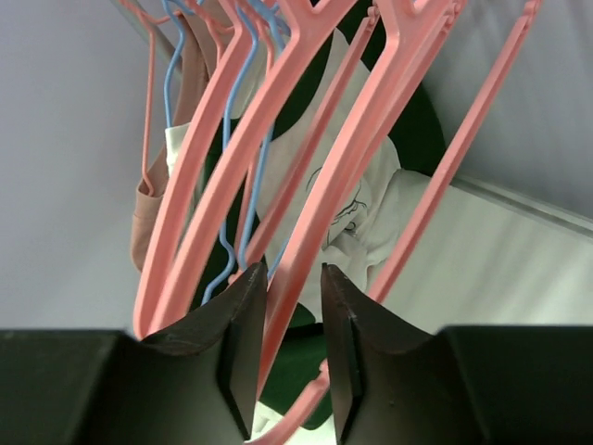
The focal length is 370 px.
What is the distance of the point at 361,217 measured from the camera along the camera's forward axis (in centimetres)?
52.2

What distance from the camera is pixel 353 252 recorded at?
49.0cm

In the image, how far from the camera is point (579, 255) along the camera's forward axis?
1.378 feet

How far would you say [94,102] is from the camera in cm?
44.1

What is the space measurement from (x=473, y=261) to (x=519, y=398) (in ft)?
1.622

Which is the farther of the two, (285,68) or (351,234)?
(351,234)

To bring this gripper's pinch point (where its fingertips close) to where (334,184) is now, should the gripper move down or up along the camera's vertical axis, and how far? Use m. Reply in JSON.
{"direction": "up", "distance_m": 0.035}

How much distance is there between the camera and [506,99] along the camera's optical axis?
0.407m

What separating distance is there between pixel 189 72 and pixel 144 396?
0.372m

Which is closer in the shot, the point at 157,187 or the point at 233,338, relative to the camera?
the point at 233,338

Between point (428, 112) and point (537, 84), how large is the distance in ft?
0.482

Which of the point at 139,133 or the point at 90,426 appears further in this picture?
the point at 139,133

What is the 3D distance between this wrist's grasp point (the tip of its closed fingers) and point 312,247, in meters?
0.014

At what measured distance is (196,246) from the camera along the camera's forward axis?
0.488 ft

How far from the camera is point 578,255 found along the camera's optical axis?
421mm

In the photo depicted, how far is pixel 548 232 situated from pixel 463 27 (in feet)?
0.875

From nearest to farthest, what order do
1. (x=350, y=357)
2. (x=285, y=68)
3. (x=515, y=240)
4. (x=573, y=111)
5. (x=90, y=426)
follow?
(x=90, y=426)
(x=350, y=357)
(x=285, y=68)
(x=573, y=111)
(x=515, y=240)

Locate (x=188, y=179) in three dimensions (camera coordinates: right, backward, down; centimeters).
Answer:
(-5.8, -20.1, -2.3)

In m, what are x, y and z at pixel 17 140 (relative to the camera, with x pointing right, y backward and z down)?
(-0.314, -0.410, -0.091)

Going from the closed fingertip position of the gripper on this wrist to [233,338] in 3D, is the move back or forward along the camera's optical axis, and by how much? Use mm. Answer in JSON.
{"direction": "back", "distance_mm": 72}

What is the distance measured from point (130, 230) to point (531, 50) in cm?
53.8

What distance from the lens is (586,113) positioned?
1.163 feet

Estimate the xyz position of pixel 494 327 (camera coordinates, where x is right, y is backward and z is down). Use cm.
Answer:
(1.9, -3.4, 1.0)

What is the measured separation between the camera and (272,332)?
14.3cm

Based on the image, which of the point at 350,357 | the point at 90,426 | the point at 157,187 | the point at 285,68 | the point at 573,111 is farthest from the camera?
the point at 573,111

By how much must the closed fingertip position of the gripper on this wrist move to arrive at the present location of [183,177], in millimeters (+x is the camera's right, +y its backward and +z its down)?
(-60, -50, -45)

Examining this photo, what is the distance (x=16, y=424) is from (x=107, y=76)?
1.621ft
